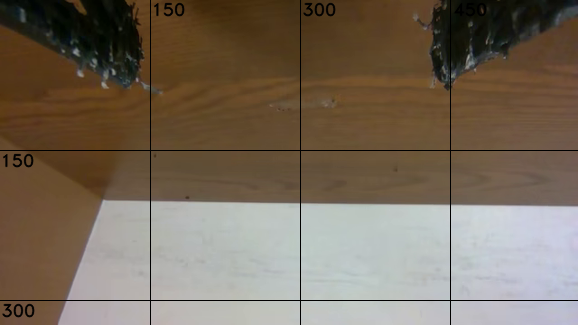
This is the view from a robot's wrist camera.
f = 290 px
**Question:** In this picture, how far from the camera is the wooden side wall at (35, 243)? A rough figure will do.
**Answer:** Approx. 21in.

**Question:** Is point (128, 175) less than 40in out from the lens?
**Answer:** Yes.

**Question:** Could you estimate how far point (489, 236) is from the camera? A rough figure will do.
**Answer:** Approx. 21in.

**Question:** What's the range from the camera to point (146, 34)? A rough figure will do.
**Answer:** Approx. 11in.

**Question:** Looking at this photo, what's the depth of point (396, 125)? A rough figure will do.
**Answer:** Approx. 15in.

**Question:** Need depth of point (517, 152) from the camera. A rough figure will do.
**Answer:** Approx. 16in.

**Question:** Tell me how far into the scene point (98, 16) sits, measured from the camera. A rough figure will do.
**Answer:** Approx. 3in.

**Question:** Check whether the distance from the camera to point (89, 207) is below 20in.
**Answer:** No.

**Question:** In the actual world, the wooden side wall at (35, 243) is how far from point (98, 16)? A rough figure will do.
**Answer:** Approx. 26in.

